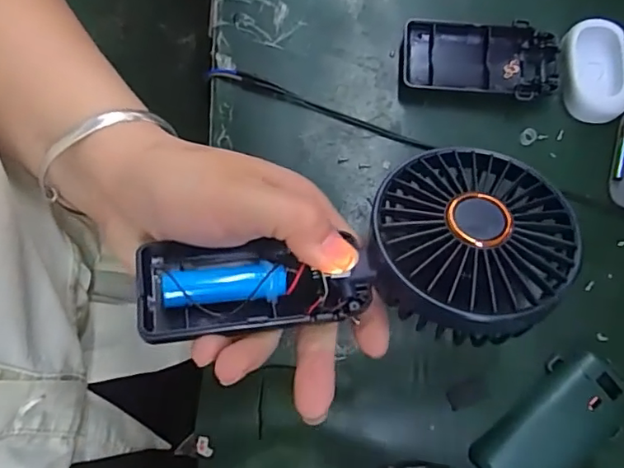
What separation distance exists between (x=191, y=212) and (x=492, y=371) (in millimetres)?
198

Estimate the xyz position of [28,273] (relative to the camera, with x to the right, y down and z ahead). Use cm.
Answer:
(-13.0, 1.8, 25.8)

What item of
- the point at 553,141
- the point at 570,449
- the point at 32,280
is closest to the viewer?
the point at 32,280

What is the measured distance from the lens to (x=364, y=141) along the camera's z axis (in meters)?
0.332

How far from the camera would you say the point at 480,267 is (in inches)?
8.64

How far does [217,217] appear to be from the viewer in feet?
0.727

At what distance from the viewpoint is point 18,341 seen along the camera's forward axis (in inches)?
9.70

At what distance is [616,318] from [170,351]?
11.57 inches

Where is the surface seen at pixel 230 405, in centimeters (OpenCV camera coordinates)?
(-4.4, 9.3, 30.0)

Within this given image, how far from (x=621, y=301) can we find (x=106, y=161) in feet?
0.952

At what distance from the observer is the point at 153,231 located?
0.776 ft

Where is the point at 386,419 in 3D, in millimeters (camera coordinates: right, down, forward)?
(43, 109, 320)

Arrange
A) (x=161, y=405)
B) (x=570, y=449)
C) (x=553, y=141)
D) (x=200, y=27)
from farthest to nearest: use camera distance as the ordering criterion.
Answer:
(x=200, y=27) > (x=161, y=405) > (x=553, y=141) > (x=570, y=449)

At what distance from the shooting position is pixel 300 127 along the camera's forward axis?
1.093 ft

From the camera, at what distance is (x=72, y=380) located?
287 millimetres

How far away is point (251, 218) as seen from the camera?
8.68 inches

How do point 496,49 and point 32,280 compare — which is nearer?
point 32,280

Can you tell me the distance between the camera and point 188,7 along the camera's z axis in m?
1.133

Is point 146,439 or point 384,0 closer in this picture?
point 384,0

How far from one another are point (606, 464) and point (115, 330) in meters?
0.302

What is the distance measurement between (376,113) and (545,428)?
0.203m

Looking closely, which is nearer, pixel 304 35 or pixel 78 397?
pixel 78 397

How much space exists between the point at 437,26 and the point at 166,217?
0.210 meters
